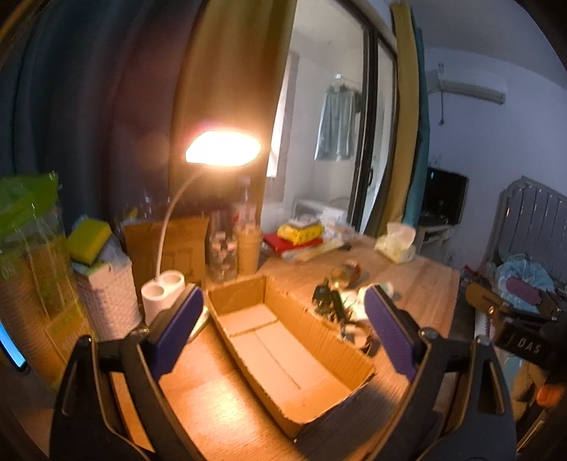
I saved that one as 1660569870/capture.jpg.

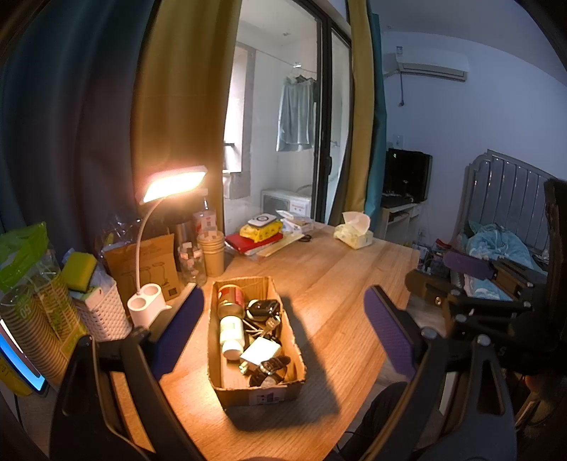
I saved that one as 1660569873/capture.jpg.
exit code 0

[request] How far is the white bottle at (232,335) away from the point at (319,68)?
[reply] Approximately 1.495 meters.
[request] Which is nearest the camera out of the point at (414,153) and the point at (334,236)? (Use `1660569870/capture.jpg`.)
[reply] the point at (334,236)
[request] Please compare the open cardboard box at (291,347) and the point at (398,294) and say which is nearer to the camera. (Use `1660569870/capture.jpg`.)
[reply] the open cardboard box at (291,347)
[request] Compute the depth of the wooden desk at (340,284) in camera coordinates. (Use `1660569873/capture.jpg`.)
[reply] Depth: 0.549 meters.
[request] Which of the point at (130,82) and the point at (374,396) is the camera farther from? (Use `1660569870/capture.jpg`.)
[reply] Looks like the point at (130,82).
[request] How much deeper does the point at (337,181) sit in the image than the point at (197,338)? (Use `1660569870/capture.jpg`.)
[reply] by 2.140 meters
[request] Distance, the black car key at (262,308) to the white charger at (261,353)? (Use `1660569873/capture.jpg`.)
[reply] roughly 0.090 meters
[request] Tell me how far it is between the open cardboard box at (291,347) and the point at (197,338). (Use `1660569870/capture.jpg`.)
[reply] That's roughly 0.153 meters.
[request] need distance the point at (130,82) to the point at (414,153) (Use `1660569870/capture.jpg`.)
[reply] Estimated: 1.380 meters.
